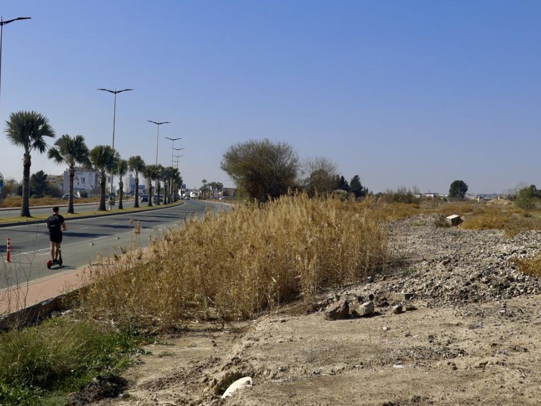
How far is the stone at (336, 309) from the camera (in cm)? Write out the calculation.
Opposite edges: (324, 310), (349, 310)
True span ≈ 33.9 cm
Apparent span = 349 - 324 = 25 px
Focal length ≈ 610 px
Depth = focal length × true span / apparent span = 610 × 33.9 / 25 = 827.2 cm
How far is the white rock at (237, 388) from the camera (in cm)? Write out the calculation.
Opposite edges: (221, 397), (253, 381)
True span ≈ 30.2 cm
Apparent span = √((253 - 221)² + (397 - 381)²) = 36 px
Depth = focal length × true span / apparent span = 610 × 30.2 / 36 = 511.7 cm
